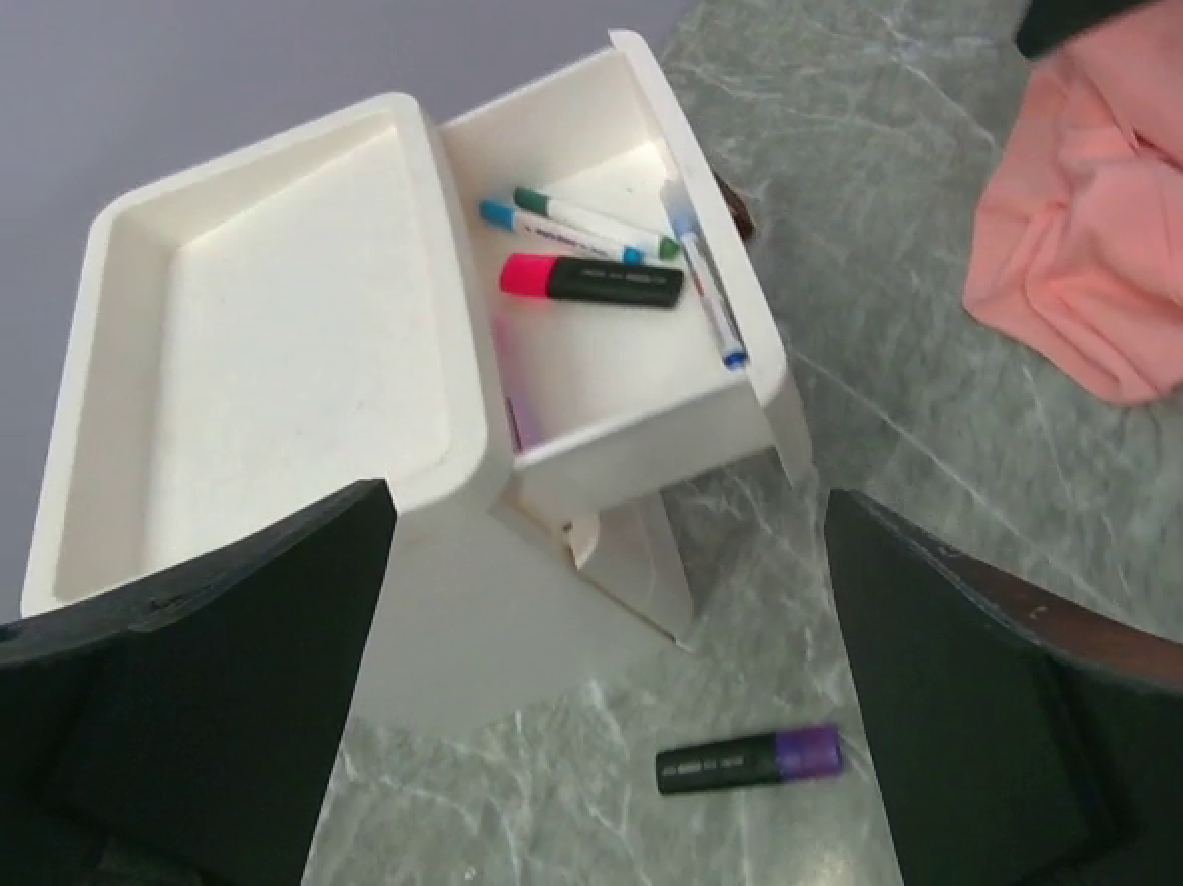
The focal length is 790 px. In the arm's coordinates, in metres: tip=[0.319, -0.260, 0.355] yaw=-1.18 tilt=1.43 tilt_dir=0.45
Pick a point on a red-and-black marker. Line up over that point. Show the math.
Red-and-black marker: pixel (596, 283)
Spot straight below the gripper: (860, 748)
Error right in the picture ≈ -0.090 m
Error up in the picture ≈ 0.213 m
Picture right, in the arm's axes = (cos(yaw), sin(yaw)) = (cos(-1.18), sin(-1.18)) = (0.381, -0.925)
Picture up, in the arm's axes = (-sin(yaw), cos(yaw)) = (0.925, 0.381)
Move = error right × picture right + error up × picture up = -0.090 × (0.381, -0.925) + 0.213 × (0.925, 0.381) = (0.163, 0.164) m
Goal = tip + move = (0.319, -0.260) + (0.163, 0.164) = (0.482, -0.096) m
Distance to move = √(0.163² + 0.164²) = 0.231 m
Lined up to begin with (within 0.02 m)? 0.231 ≥ 0.02, so no
